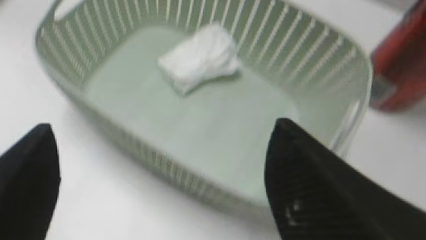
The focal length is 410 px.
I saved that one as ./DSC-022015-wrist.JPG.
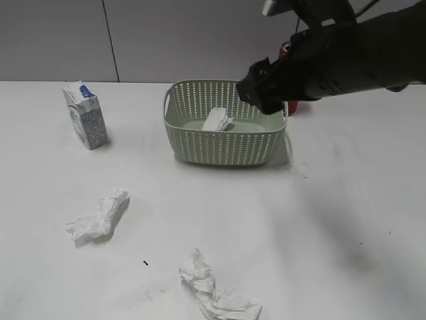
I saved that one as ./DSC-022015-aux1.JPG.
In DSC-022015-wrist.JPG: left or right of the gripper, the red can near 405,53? Right, judging by the image.
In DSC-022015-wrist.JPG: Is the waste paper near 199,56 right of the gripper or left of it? My answer: right.
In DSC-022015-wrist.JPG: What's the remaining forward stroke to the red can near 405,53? Roughly 16.7 cm.
